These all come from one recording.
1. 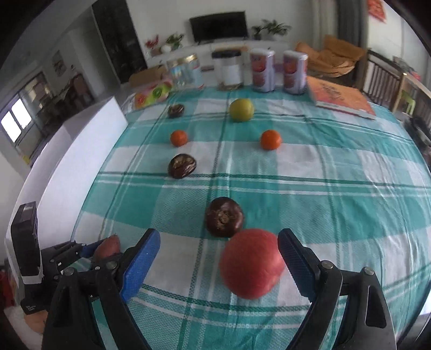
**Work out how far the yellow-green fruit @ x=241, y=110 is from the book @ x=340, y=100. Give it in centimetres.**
28.8 cm

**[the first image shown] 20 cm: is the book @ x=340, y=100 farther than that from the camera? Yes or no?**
yes

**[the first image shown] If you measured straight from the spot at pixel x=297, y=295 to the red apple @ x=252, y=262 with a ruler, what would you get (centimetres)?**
9.2 cm

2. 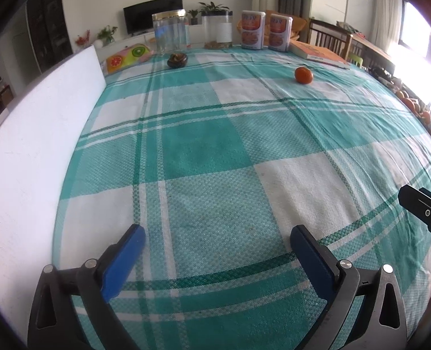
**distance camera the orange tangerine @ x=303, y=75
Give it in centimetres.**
24.1 cm

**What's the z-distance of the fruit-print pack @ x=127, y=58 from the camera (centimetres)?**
31.8 cm

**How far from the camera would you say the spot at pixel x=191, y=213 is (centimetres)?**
12.1 cm

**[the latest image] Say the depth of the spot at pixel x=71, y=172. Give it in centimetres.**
14.7 cm

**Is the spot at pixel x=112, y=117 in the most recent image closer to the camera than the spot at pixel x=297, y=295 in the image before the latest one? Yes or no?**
no

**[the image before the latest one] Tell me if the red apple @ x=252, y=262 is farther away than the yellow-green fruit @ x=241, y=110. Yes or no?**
no

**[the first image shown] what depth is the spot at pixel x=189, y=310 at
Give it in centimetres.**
14.8 cm

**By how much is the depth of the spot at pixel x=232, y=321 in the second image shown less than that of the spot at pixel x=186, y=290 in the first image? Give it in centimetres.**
8.6 cm

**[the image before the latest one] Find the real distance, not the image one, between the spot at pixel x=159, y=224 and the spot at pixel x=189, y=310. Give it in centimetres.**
12.3 cm

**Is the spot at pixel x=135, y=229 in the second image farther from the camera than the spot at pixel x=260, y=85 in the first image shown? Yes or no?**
no

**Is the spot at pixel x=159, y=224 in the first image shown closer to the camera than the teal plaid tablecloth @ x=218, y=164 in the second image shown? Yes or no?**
no

